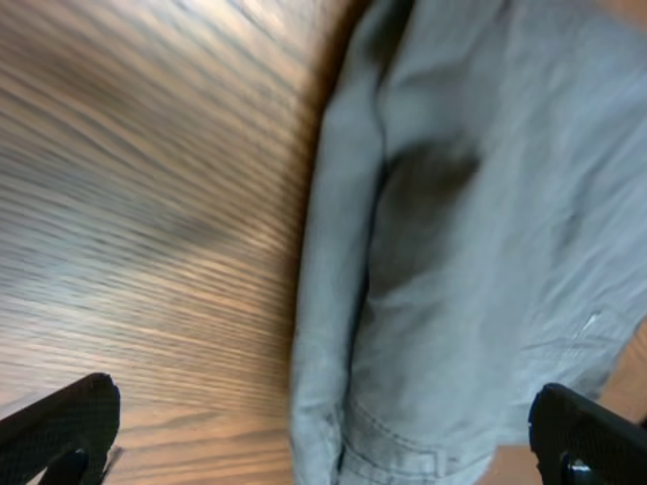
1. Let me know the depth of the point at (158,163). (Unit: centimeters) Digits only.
14.4
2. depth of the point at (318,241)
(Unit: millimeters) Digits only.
177
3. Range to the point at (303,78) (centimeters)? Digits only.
15.0
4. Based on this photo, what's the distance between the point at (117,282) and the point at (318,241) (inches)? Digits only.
3.0
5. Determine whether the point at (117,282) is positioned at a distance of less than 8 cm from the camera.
no
